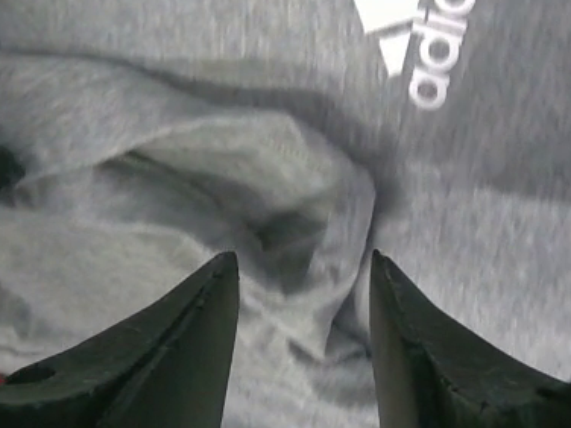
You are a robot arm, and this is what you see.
depth of pixel (436, 286) = 18.7 centimeters
pixel (482, 41) depth from viewpoint = 13.7 centimeters
pixel (451, 372) or pixel (512, 96) nearer camera = Pixel (451, 372)
pixel (325, 307) distance from viewpoint = 18.6 centimeters
true distance pixel (512, 96) to pixel (482, 41) = 1.5 centimeters
depth of pixel (394, 172) = 17.0 centimeters
depth at pixel (204, 317) = 11.1 centimeters
